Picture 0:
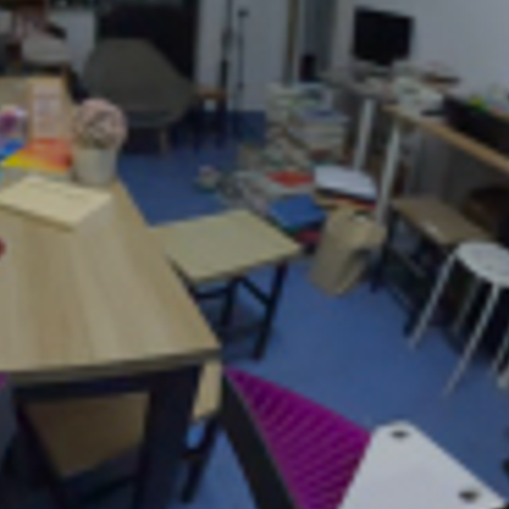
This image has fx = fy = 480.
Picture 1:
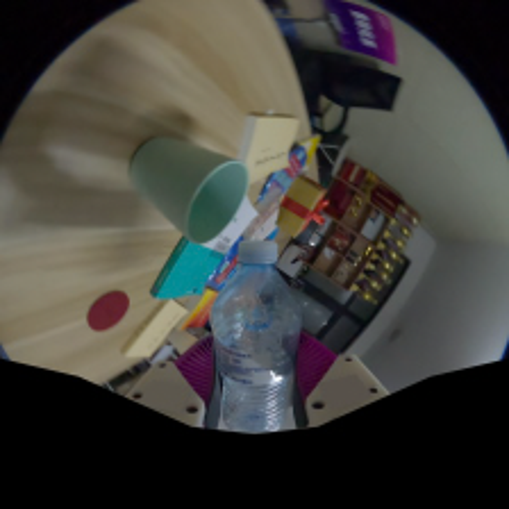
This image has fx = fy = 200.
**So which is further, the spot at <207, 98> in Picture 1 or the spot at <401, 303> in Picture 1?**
The spot at <401, 303> in Picture 1 is further.

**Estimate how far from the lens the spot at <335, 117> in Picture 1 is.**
Depth: 184.8 cm.

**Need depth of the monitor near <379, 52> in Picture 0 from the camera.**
The camera is 277.7 cm from the monitor near <379, 52> in Picture 0.

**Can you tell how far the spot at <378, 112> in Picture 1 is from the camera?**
I'd estimate 123.8 cm.

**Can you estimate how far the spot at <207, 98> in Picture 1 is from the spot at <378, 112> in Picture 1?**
About 201.5 cm.

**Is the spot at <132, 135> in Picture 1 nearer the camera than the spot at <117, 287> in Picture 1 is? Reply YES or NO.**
YES

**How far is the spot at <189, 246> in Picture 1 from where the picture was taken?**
It's 34.4 cm away.

